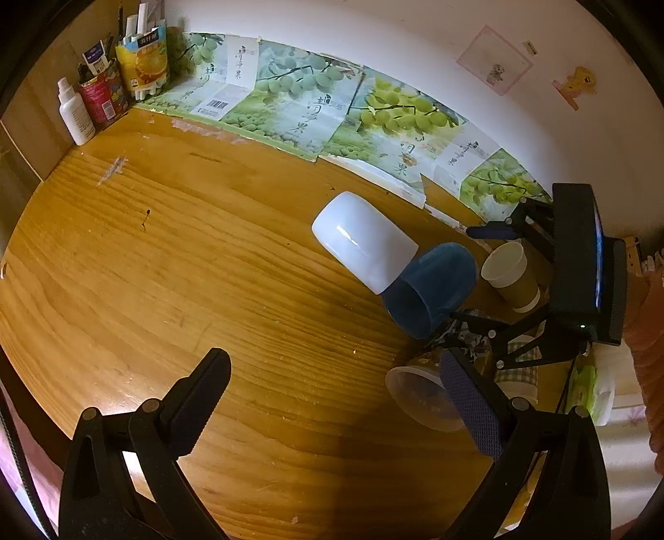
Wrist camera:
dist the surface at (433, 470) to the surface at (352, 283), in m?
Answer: 0.244 m
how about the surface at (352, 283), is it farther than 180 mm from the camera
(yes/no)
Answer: yes
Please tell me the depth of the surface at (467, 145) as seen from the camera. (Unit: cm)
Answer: 28.7 cm
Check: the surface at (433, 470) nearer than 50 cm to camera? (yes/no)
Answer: yes
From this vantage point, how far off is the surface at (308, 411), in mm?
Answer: 211 mm
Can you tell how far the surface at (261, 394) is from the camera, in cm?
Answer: 20.6 cm
